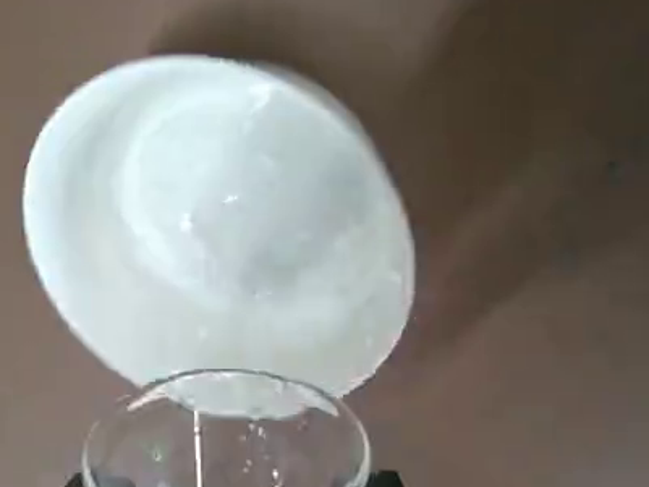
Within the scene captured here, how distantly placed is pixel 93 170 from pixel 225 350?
0.078 metres

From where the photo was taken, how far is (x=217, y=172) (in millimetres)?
209

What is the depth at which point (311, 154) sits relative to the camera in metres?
0.200

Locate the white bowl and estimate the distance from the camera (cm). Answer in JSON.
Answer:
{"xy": [217, 219], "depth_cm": 21.8}

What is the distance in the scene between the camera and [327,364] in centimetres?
20.4

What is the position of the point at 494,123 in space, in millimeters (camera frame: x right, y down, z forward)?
(50, -35, 194)

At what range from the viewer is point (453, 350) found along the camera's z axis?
9.23 inches

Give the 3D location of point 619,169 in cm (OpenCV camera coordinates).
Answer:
(8.6, -2.2, 19.3)

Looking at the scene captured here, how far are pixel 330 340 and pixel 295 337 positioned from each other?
0.057ft

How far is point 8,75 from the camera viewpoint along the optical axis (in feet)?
0.701

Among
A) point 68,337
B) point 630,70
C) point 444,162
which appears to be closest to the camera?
point 630,70

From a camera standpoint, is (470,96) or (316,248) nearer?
(470,96)

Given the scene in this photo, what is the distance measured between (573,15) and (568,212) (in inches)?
2.29

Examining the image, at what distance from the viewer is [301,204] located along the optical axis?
20.9 cm

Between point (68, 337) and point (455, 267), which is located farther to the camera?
point (68, 337)

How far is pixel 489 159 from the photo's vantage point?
0.199 meters

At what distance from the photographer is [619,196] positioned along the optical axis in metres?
0.197

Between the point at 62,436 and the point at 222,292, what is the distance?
0.146 metres
